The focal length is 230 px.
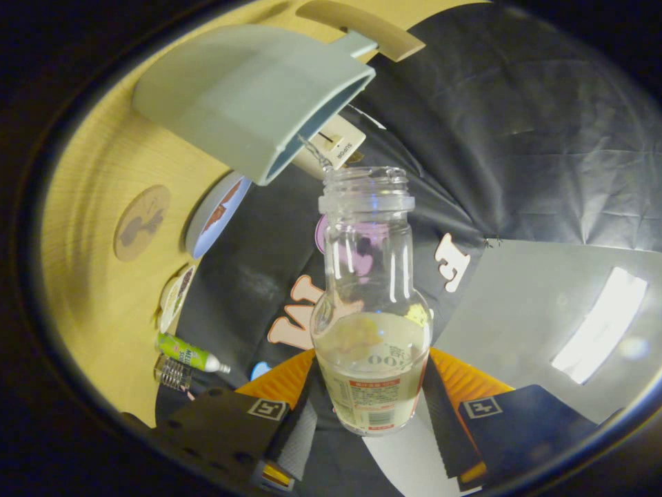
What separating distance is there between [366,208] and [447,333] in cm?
168.5

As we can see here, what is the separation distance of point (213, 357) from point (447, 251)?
1307mm

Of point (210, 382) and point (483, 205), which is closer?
point (210, 382)

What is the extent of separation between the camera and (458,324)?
135.6 centimetres

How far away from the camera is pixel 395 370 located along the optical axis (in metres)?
0.09

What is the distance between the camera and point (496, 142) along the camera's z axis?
2.245 feet

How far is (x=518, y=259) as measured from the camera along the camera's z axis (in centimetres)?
126.2

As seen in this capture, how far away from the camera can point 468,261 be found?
1346mm

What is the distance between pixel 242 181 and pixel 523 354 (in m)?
1.99

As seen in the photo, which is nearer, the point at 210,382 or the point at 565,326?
the point at 210,382

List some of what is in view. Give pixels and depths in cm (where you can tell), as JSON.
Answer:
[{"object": "small dish", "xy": [218, 215], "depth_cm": 42.7}, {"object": "round brown coaster", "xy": [142, 223]}, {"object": "bottle", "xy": [371, 310]}, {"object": "wooden table", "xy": [96, 173]}, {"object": "grey cup", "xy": [254, 96]}, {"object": "green tube", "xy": [189, 353]}]

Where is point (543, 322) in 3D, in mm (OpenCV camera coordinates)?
(1509, 629, 1015)

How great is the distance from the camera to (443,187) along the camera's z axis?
3.635ft

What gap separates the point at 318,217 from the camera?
0.91 m

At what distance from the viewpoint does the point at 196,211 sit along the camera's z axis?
1.090 ft

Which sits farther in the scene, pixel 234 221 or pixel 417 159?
pixel 417 159

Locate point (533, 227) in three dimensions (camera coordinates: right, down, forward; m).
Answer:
(1.238, -0.172, 0.987)

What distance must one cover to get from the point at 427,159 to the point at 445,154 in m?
0.11
